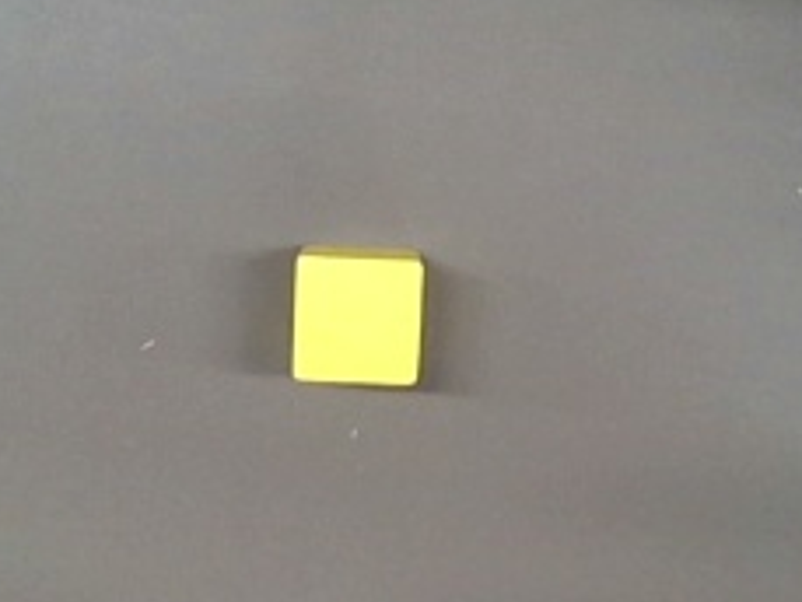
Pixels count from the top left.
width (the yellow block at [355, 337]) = 5 cm
